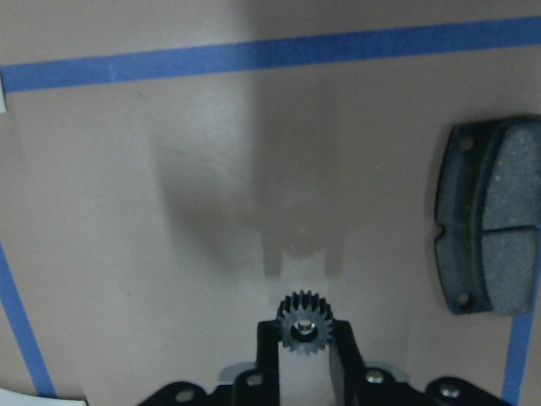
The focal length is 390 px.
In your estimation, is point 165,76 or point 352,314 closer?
point 165,76

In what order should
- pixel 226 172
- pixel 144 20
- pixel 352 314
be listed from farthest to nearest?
pixel 352 314
pixel 226 172
pixel 144 20

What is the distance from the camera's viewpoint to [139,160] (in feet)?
0.53

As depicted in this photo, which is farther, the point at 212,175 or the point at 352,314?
the point at 352,314

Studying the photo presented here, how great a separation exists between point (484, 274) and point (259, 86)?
0.13 m

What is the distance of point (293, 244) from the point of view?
17.6 cm

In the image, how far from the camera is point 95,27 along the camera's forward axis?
0.476 feet

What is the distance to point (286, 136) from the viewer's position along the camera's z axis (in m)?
0.16

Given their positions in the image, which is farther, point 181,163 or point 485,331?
point 485,331

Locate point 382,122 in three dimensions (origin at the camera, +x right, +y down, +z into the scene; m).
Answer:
(0.044, -0.033, 0.157)

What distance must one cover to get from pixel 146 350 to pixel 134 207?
0.08m

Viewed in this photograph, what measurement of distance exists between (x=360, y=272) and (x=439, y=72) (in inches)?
3.58

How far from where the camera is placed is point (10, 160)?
16.3cm

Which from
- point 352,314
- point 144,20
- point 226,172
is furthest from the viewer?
point 352,314

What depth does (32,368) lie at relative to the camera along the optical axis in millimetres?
201

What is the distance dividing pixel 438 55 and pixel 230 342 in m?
0.16

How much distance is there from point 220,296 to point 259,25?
4.67 inches

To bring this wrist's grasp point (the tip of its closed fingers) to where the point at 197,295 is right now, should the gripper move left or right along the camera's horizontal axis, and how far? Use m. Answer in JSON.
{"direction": "left", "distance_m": 0.048}

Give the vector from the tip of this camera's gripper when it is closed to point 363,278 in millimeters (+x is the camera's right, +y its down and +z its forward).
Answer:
(30, -23, 22)

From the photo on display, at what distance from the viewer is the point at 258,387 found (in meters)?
0.11

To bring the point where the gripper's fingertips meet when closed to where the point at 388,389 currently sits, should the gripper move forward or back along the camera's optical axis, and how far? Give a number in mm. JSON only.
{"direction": "back", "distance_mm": 53}

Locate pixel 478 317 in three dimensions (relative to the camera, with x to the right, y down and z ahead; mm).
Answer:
(100, 55, 190)

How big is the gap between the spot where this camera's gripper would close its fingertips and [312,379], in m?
0.06

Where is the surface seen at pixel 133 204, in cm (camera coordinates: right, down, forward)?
(-6.0, 0.0, 16.9)

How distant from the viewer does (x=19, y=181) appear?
166 millimetres

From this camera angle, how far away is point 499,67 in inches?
5.90

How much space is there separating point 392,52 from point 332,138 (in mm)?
39
